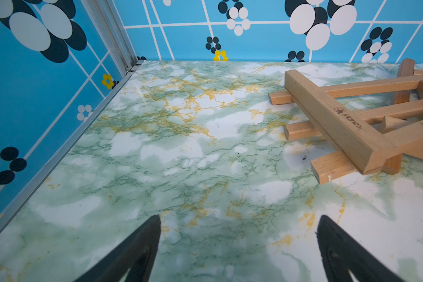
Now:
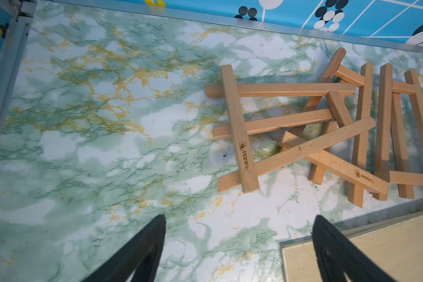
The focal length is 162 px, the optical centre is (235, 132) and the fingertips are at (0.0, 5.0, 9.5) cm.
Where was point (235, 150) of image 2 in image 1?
[330, 120]
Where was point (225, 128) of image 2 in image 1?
[301, 124]
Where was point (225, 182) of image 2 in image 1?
[325, 163]
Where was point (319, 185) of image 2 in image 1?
out of view
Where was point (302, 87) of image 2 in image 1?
[382, 81]
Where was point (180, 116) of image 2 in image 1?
[245, 121]
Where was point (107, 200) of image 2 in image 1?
[159, 204]
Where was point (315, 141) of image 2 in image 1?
out of view
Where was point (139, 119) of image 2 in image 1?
[204, 123]
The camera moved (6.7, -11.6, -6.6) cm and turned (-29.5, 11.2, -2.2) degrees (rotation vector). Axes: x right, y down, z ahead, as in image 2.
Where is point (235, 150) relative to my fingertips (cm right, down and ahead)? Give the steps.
In image 1: (330, 120)
Lens distortion: small
Corrected for the turn = (330, 120) rotated by (29.5, -11.2, 2.2) degrees = (306, 34)
Disparity in y = 34 - 150 = -116 px
Pixels from centre = 34 - 132 = -98 px
Depth = (focal length · move down - pixels from centre · move ahead) / disparity = (162 · (-11.6) - (-98) · (-6.6)) / (-116) = (-1879.2 - 646.8) / (-116) = -2526 / (-116) = 21.8 cm
Right of the camera ≈ 0.0 cm
Down from the camera ≈ 2.2 cm
Offset = (right, down, depth) - fingertips = (0.0, 2.2, 21.8) - (0.0, 5.0, 9.5) = (0.0, -2.8, 12.3) cm
Would closing now pinch that exact spot? no
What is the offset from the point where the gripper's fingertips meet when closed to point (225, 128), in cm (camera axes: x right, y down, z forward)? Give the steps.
In image 1: (301, 124)
Lens distortion: small
Corrected for the turn = (301, 124) rotated by (29.5, -11.2, 2.2) degrees = (276, 35)
Disparity in y = 35 - 128 = -93 px
Pixels from centre = 35 - 132 = -97 px
Depth = (focal length · move down - pixels from centre · move ahead) / disparity = (162 · (-11.6) - (-97) · (-6.6)) / (-93) = (-1879.2 - 640.2) / (-93) = -2519.4 / (-93) = 27.1 cm
Right of the camera = (x - centre x) · depth / focal length = (225 - 235) · 27.1 / 162 = -1.7 cm
Down from the camera = (y - centre y) · depth / focal length = (128 - 132) · 27.1 / 162 = -0.7 cm
Offset = (right, down, depth) - fingertips = (-1.7, -0.7, 27.1) - (0.0, 5.0, 9.5) = (-1.7, -5.7, 17.6) cm
Would closing now pinch that exact spot? no
